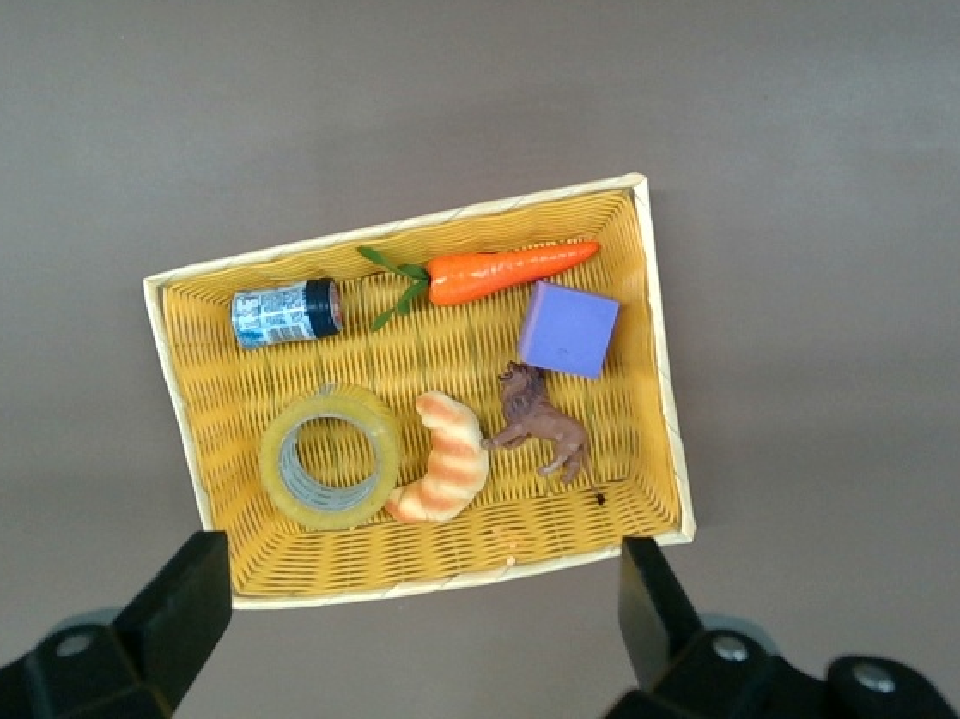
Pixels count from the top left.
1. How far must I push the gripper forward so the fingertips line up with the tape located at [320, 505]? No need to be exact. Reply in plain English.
36 centimetres or so.
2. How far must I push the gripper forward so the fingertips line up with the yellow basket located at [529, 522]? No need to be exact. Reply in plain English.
38 centimetres or so.
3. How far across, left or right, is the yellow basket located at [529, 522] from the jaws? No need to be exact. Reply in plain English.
Should be 6 centimetres right.
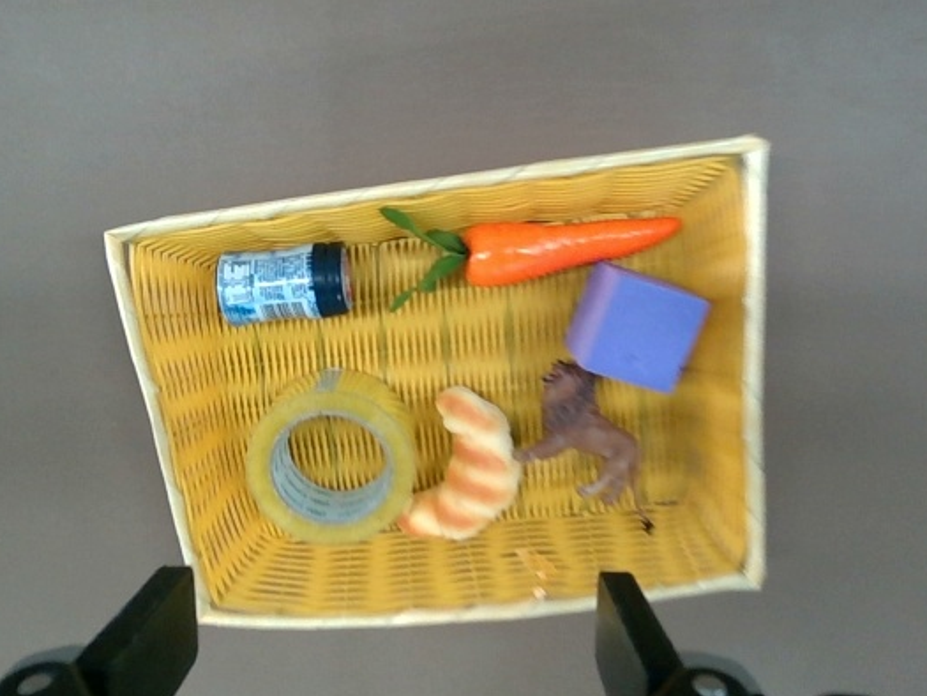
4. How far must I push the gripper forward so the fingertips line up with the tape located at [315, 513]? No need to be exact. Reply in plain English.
29 centimetres or so.
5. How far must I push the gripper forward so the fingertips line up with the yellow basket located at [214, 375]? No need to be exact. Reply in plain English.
32 centimetres or so.
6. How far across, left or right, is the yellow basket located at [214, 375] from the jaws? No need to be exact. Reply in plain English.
Should be 15 centimetres left.
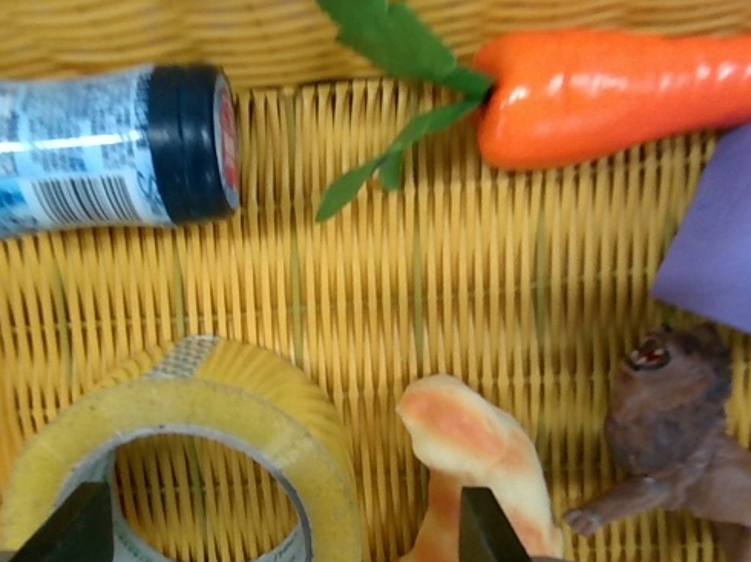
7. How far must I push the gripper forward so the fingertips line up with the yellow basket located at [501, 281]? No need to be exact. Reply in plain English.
6 centimetres or so.
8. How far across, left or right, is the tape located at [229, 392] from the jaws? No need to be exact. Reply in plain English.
Should be 2 centimetres left.
